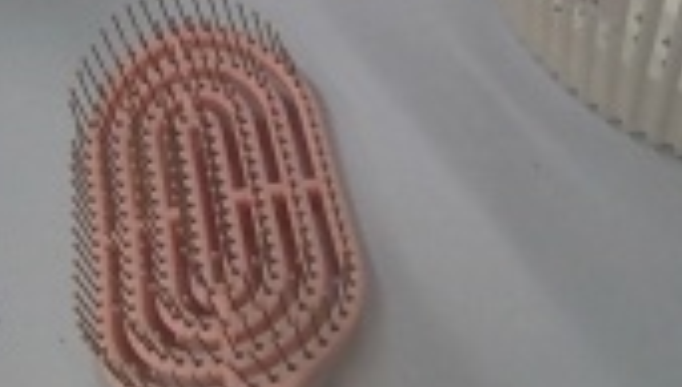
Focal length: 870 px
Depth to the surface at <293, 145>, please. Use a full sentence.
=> The camera's distance to the surface at <293, 145> comes out to 24.6 cm.
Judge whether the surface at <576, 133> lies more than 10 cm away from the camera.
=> Yes.
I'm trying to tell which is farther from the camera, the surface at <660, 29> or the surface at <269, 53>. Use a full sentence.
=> Measured from the camera, the farther of the surface at <660, 29> and the surface at <269, 53> is the surface at <269, 53>.
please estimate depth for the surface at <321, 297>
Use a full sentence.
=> The z-distance from the camera to the surface at <321, 297> is 21.8 cm.
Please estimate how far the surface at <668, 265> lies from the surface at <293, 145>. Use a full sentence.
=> The surface at <668, 265> and the surface at <293, 145> sit about 10.4 cm from each other.
